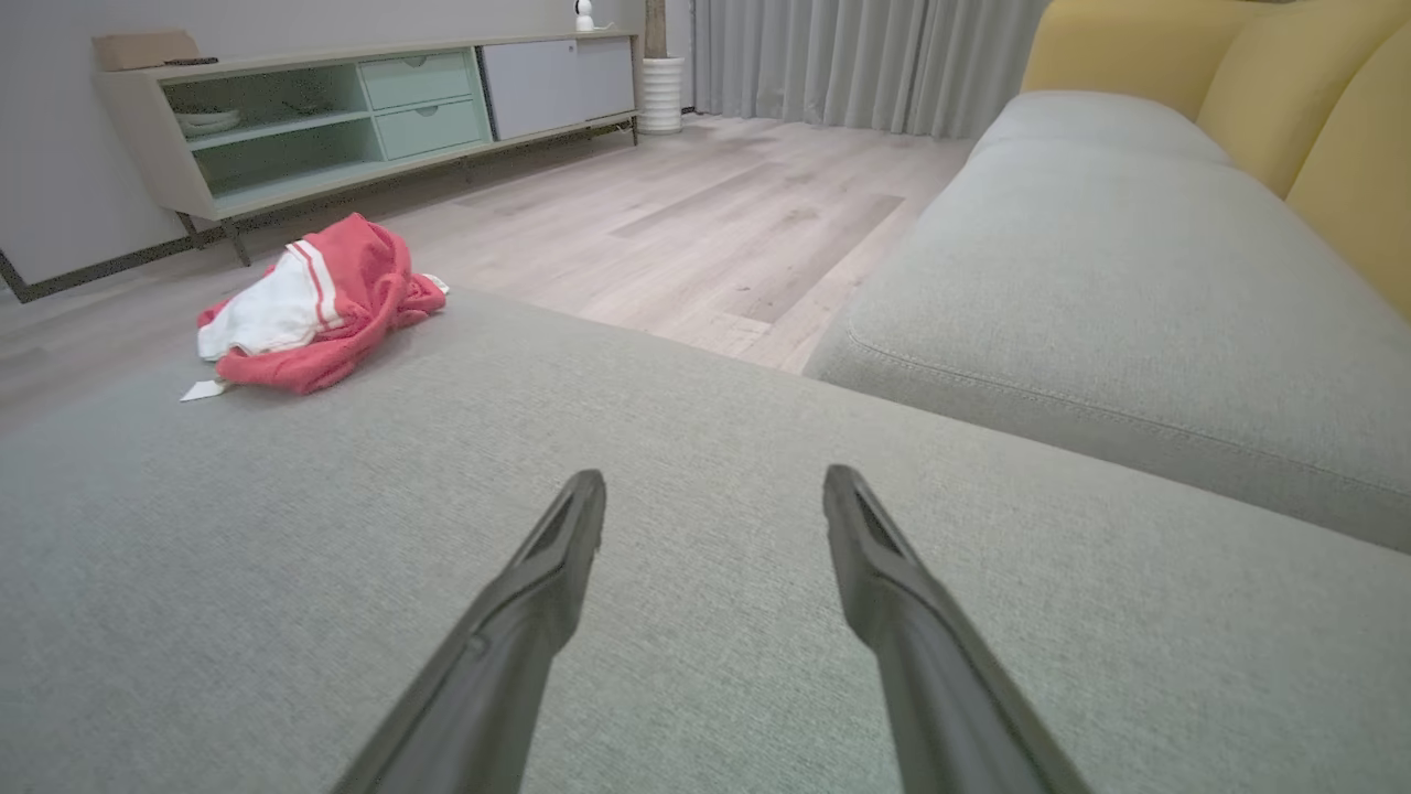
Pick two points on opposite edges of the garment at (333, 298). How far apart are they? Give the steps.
Actual span ≈ 15.2 cm
Edge pixels: (222, 378), (406, 247)
Apparent span = √((406 - 222)² + (378 - 247)²) = 226 px
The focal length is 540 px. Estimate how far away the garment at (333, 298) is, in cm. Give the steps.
Depth = focal length · actual span / apparent span = 540 · 15.2 / 226 = 36.3 cm
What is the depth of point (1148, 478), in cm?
29.7
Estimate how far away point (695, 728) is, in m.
0.179
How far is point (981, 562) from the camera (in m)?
0.233
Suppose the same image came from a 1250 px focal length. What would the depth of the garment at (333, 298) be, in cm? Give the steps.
Depth = focal length · actual span / apparent span = 1250 · 15.2 / 226 = 84.1 cm
